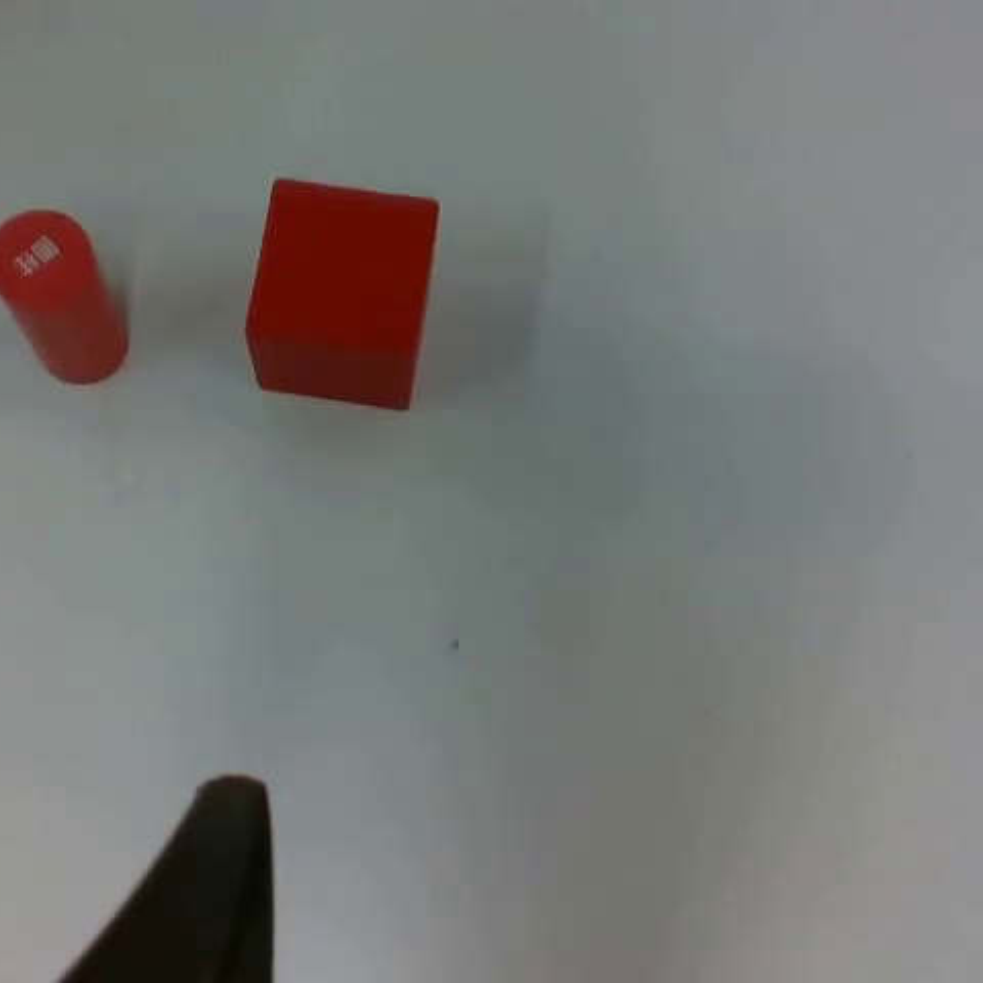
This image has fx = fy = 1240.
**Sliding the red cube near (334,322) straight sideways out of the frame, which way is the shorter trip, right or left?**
left

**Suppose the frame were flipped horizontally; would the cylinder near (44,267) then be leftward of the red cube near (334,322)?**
no

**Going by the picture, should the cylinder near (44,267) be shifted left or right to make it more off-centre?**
left

